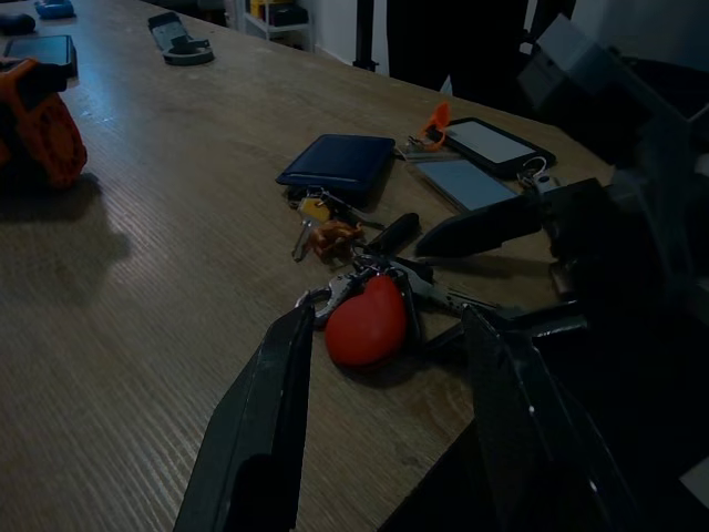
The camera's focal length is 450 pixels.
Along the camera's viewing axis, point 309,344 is 9.7 cm out.
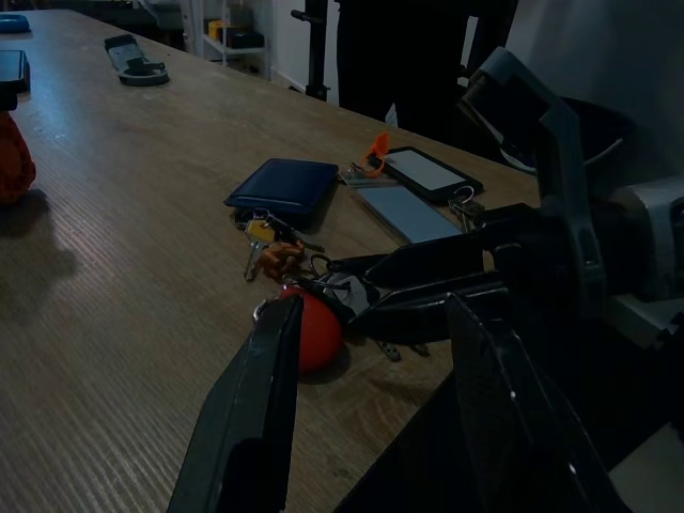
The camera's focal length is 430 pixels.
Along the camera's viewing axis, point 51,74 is 62.3 cm out.
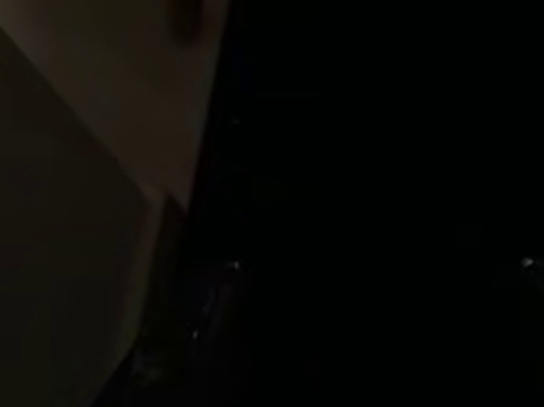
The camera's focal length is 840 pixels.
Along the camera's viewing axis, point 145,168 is 72.5 cm out.
